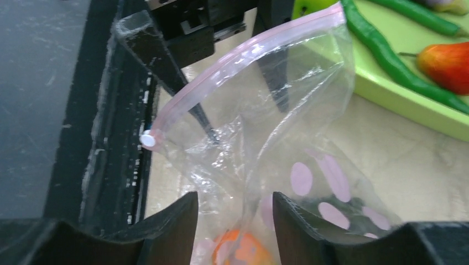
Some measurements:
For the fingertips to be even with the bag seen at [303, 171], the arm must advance 10 centimetres.
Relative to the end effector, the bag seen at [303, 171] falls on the right.
